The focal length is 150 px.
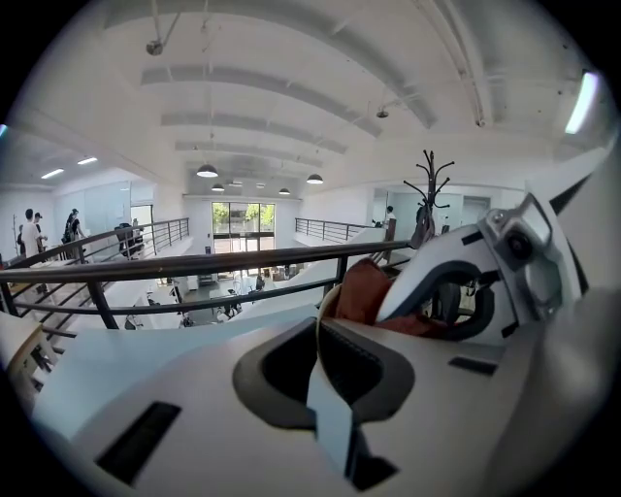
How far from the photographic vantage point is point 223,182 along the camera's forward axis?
221.36 inches

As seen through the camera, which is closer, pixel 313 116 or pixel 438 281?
pixel 438 281

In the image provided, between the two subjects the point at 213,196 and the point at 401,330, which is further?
the point at 213,196

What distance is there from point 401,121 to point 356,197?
268.4 cm

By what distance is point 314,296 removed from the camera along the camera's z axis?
2.233m

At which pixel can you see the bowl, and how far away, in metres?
(328,309), 0.124 metres

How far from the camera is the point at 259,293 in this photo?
2.374 feet

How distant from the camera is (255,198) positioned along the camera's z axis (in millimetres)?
6410

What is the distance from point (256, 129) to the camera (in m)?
3.219

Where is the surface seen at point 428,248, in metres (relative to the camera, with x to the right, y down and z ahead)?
(0.087, 0.001, 0.094)

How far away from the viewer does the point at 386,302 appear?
0.354 ft

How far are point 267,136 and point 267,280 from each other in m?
5.539

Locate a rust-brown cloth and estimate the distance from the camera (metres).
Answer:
(363, 288), 0.122 metres

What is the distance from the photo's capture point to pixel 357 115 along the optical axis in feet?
9.435

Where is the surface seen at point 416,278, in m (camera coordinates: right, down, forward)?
(0.078, 0.023, 0.096)

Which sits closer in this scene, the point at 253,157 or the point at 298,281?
the point at 298,281

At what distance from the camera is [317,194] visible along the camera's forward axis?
6.463 metres

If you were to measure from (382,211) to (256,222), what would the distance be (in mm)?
5794

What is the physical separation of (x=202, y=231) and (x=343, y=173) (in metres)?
6.766
